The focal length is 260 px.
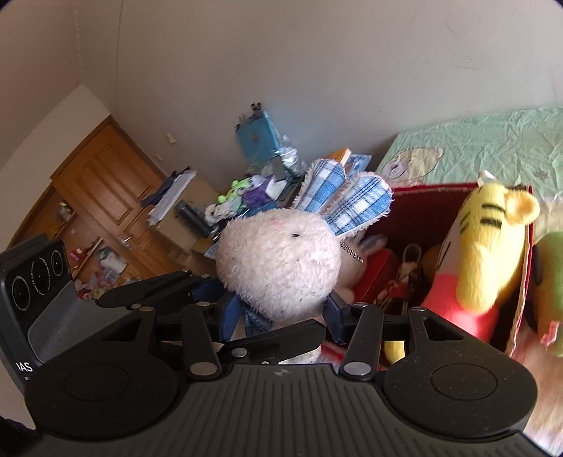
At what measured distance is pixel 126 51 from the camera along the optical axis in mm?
1035

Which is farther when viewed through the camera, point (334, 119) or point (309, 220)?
point (334, 119)

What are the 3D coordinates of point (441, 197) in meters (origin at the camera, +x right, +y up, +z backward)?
(0.168, 0.033, -0.240)

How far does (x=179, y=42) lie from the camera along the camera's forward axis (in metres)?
0.816

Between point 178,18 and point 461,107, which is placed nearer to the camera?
point 461,107

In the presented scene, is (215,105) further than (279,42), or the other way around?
(215,105)

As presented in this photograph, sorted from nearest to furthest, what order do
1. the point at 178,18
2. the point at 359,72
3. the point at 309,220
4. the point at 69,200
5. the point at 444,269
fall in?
the point at 309,220 < the point at 444,269 < the point at 359,72 < the point at 178,18 < the point at 69,200

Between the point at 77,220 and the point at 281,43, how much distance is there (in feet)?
8.566

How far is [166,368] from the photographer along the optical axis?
2.05 inches

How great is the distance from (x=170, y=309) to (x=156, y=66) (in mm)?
1351

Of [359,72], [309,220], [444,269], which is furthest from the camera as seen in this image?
[359,72]

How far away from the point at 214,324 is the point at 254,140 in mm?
988

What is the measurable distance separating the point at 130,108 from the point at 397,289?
7.024ft

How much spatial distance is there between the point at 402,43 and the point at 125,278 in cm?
280.1

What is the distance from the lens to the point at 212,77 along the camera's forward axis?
91.8cm

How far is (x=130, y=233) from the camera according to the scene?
91.52 inches

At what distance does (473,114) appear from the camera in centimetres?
46.2

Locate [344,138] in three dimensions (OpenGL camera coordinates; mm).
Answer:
(202, 294, -810)

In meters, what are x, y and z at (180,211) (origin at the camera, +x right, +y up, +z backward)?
(-0.446, 0.073, -1.089)

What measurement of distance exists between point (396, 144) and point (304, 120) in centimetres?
35.7

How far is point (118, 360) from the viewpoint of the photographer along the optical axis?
5.1cm

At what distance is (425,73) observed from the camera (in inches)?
18.54

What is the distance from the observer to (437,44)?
393 millimetres
